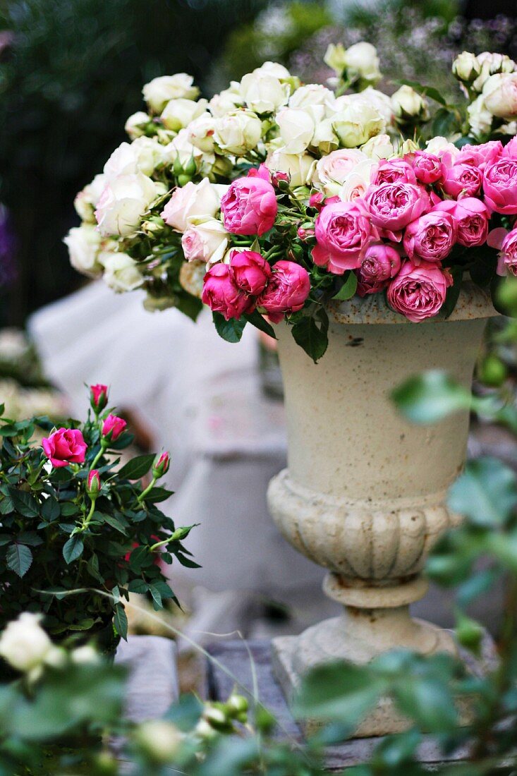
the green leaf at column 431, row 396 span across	0.027 metres
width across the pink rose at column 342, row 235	0.059 metres
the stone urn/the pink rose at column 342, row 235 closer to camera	The pink rose
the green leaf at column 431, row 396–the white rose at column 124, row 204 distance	0.456 metres
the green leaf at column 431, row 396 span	0.042 metres
